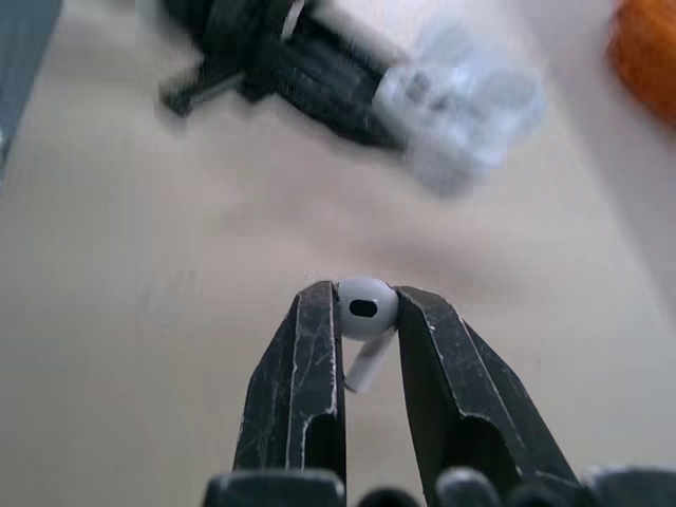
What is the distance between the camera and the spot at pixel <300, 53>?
0.154 meters
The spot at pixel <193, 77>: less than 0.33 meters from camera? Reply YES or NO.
YES
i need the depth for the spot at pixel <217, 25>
0.157 meters
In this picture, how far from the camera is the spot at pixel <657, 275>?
0.258 meters
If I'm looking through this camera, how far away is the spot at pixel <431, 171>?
0.156 meters
